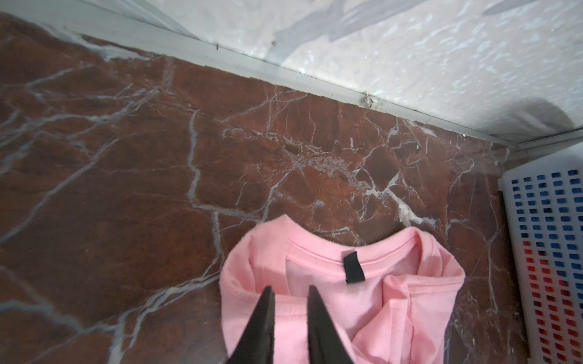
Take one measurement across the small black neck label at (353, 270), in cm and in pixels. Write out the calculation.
Actual size ≈ 2.1 cm
Edge pixels: (349, 254), (356, 282)
Size in pixels = √((356 - 349)² + (282 - 254)²) = 29 px
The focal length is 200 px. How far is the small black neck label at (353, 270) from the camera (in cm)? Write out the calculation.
Distance from the camera = focal length · actual size / size in pixels = 200 · 2.1 / 29 = 14.5 cm
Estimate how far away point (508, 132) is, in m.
0.393
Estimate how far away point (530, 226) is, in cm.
28.3
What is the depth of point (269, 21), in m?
0.147
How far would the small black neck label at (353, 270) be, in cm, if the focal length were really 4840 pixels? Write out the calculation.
Distance from the camera = focal length · actual size / size in pixels = 4840 · 2.1 / 29 = 350.5 cm
